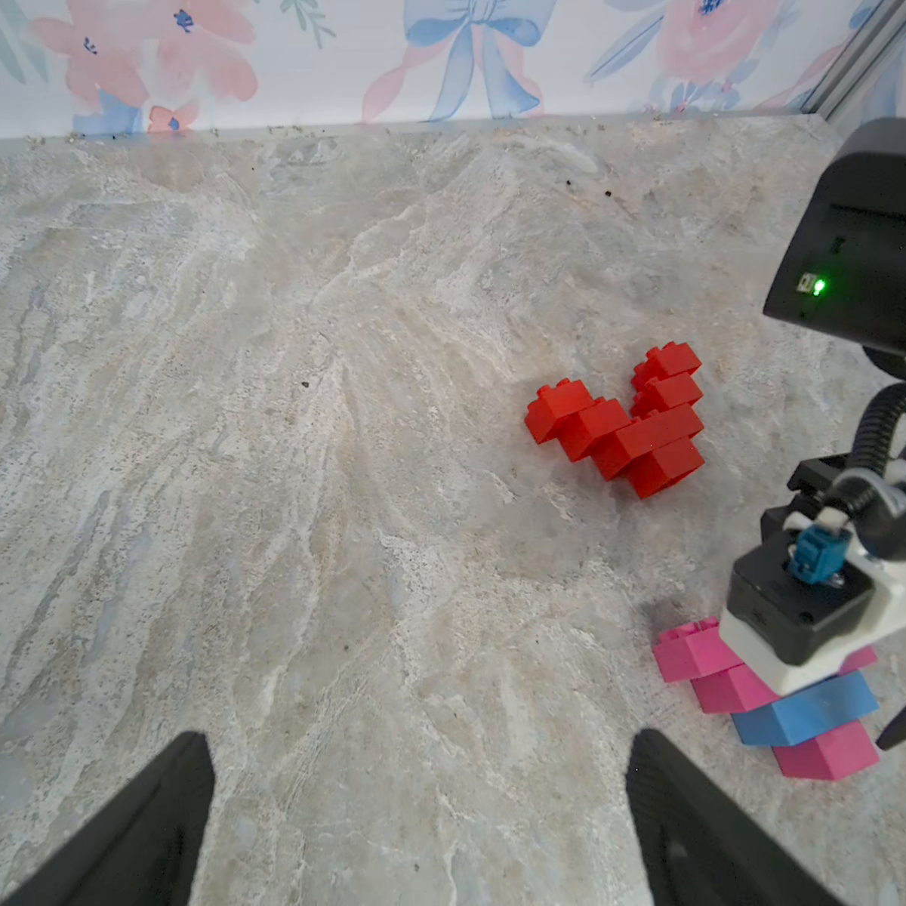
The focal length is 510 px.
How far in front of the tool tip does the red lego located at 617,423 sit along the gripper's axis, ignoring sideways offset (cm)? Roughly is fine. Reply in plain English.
In the gripper's forward direction, the gap from the tips to the red lego located at 617,423 measures 23 cm.
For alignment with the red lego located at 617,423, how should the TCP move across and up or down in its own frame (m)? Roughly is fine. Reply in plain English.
To line the gripper up with the red lego located at 617,423 in its own frame, it should move 0.12 m to the right and 0.04 m down.
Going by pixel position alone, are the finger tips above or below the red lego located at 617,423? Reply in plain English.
The finger tips appear below the red lego located at 617,423 in the camera image.
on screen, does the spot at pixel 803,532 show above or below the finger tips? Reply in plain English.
In the shot, the spot at pixel 803,532 is above the finger tips.
